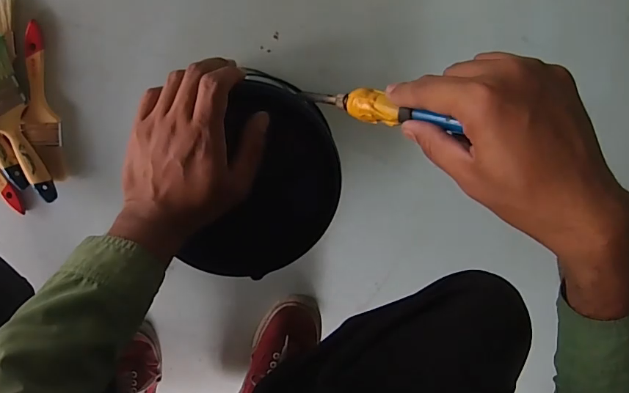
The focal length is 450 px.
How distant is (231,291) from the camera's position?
2.114ft

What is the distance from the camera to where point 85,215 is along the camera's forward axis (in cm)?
55.1

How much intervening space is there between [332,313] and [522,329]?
0.342 metres

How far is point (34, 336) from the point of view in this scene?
9.66 inches

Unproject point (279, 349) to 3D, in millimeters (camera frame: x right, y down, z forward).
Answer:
(-46, 221, 630)

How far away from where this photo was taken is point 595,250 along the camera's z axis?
0.194 metres

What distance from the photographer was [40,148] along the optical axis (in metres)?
0.512

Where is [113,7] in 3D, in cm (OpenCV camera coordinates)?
(-23.2, -23.9, 48.1)

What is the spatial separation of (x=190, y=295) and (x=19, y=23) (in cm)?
45.5

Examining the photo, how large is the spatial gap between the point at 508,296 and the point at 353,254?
0.286 meters

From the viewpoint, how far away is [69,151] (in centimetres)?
52.2

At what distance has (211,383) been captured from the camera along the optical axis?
0.688 m

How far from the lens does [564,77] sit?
22.1 cm

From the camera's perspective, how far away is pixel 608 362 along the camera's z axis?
214 millimetres

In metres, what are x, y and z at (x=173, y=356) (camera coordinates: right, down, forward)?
(-0.219, 0.257, 0.667)
